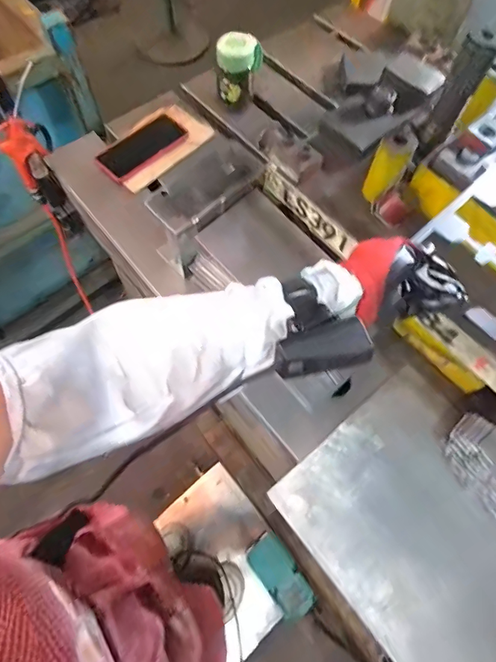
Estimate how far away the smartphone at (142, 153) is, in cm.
75.9
